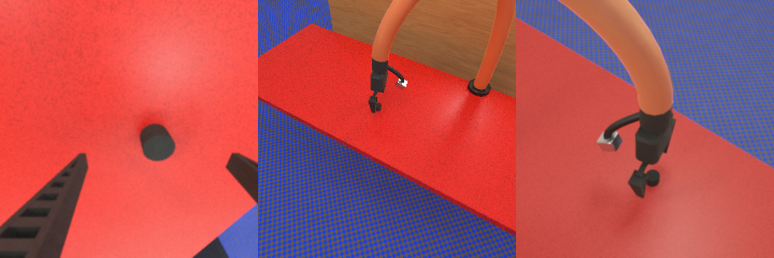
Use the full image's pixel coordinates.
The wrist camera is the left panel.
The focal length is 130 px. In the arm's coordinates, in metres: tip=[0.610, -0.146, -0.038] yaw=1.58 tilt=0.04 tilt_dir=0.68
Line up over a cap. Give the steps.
Cap: pixel (156, 142)
Where the gripper would land: (153, 149)
Gap right in the picture ≈ 0.002 m
Gap up in the picture ≈ 0.007 m
Picture right, in the arm's axes = (cos(yaw), sin(yaw)) = (cos(1.58), sin(1.58)) = (-0.009, 1.000)
Picture up, in the arm's axes = (-sin(yaw), cos(yaw)) = (-1.000, -0.009)
Move = gap right * picture right + gap up * picture up = 0.002 * (-0.009, 1.000) + 0.007 * (-1.000, -0.009) = (-0.007, 0.002) m
Target = tip + move = (0.610, -0.146) + (-0.007, 0.002) = (0.603, -0.144) m
Distance to move = sqrt((-0.007)^2 + 0.002^2) = 0.007 m
Lined up to begin with (within 0.02 m)? 0.007 < 0.02, so yes
